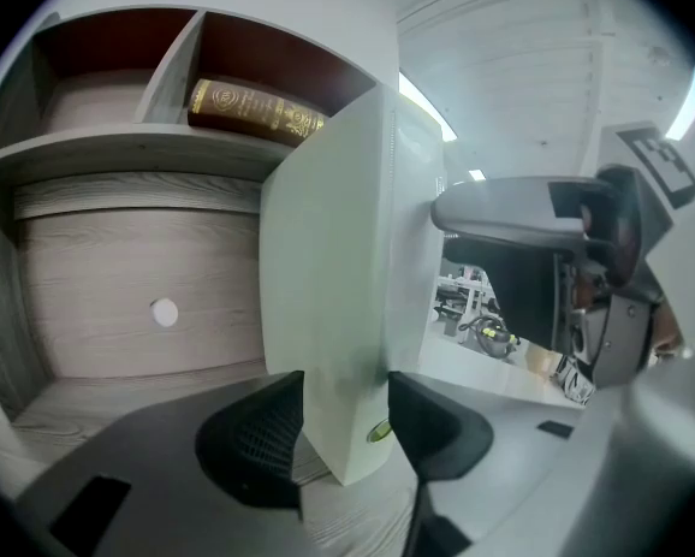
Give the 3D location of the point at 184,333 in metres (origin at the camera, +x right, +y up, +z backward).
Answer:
(-0.273, -0.090, -0.234)

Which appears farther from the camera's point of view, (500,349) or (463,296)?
(463,296)

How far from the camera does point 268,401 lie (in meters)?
0.058

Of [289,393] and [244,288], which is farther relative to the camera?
[244,288]

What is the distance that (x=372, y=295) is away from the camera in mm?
90

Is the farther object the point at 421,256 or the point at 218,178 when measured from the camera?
the point at 218,178

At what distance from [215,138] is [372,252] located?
0.196 m

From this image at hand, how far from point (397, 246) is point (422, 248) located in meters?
0.020

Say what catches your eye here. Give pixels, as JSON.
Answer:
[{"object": "green box", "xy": [342, 256]}]

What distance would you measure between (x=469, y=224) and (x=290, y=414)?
126mm

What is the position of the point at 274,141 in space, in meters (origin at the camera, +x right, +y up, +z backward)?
(-0.078, 0.150, -0.163)

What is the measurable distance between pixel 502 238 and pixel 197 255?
1.148 ft

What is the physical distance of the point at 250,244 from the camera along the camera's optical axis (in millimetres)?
287

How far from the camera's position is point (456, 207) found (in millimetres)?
82

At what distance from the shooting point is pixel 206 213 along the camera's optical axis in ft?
0.762

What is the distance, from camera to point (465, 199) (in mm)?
77

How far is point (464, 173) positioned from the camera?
117.24 inches

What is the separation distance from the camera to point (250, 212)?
0.270 metres
